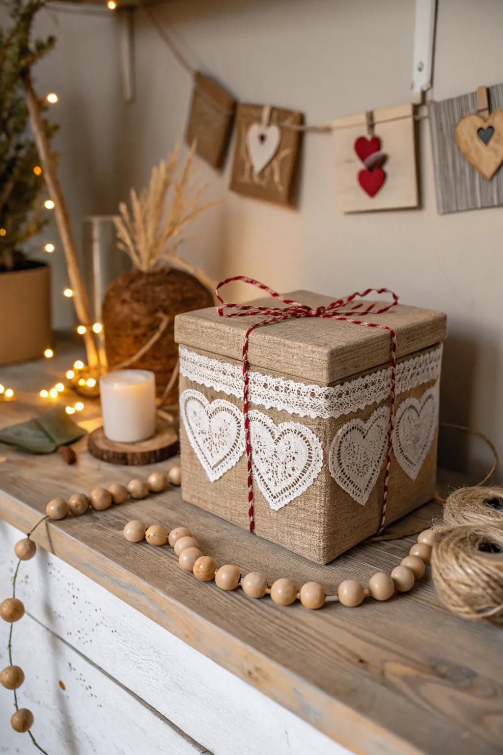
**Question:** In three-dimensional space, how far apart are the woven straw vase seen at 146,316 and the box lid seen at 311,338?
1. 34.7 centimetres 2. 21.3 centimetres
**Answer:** 1. 34.7 centimetres

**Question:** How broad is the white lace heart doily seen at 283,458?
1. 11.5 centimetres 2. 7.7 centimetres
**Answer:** 2. 7.7 centimetres

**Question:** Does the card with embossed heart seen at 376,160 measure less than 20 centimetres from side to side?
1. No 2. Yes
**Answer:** 2. Yes

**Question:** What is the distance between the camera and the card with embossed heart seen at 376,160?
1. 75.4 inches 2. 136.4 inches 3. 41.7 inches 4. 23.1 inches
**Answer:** 3. 41.7 inches

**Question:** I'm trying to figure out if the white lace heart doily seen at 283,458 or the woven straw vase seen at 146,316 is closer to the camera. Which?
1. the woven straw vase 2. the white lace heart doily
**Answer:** 2. the white lace heart doily

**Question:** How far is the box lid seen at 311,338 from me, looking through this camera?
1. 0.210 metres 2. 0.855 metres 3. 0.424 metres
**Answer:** 2. 0.855 metres

